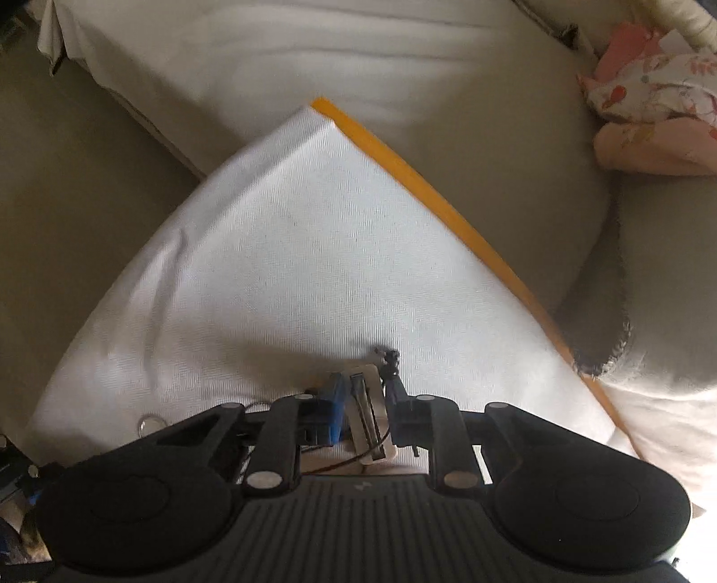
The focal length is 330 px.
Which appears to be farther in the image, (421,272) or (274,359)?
(421,272)

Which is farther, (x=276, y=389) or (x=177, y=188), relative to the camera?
(x=177, y=188)

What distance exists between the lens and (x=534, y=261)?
0.295 m

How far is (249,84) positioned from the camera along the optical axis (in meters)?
0.249

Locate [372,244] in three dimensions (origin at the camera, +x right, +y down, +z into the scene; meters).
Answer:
(0.005, -0.032, 0.183)

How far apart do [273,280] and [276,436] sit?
0.355 feet

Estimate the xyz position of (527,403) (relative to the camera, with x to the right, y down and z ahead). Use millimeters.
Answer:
(112, 68, 201)

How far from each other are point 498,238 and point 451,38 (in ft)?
0.845

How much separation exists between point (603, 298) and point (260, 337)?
30.4 centimetres

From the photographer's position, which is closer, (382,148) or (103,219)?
(382,148)

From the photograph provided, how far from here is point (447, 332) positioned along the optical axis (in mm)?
190

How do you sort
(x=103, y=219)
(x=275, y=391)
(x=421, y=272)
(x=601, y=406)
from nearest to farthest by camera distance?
1. (x=275, y=391)
2. (x=421, y=272)
3. (x=601, y=406)
4. (x=103, y=219)

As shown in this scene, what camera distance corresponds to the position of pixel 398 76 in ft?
0.899

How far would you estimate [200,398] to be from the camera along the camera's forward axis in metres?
0.155

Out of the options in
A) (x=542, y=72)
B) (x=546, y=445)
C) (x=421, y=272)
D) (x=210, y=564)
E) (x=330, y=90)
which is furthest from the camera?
(x=542, y=72)

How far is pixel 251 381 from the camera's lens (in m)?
0.163

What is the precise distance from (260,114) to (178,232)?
0.525 ft

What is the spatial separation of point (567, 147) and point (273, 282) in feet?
1.259

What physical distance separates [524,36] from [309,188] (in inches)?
18.22

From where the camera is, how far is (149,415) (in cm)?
14.7

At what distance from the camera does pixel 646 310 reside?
18.3cm

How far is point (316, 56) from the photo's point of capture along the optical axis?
25.7 cm

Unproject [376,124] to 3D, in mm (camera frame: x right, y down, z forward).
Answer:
(12, -158, 266)
